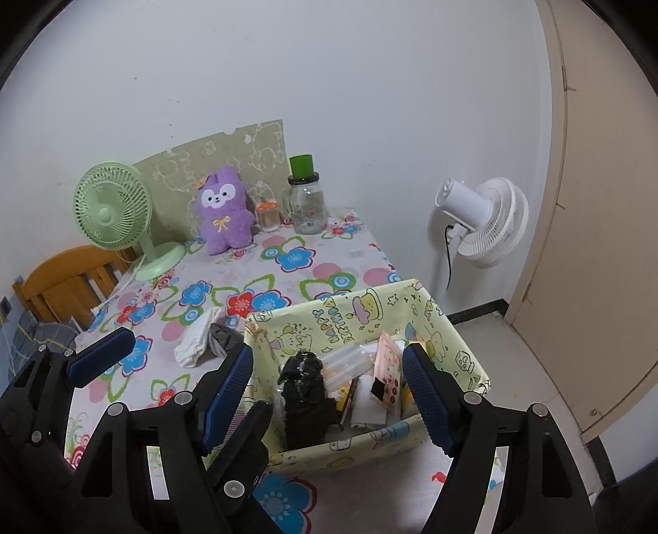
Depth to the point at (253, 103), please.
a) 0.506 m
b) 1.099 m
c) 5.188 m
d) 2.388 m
a
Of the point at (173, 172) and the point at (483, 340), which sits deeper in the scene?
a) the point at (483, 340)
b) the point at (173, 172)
a
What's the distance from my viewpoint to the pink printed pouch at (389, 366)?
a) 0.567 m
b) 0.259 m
b
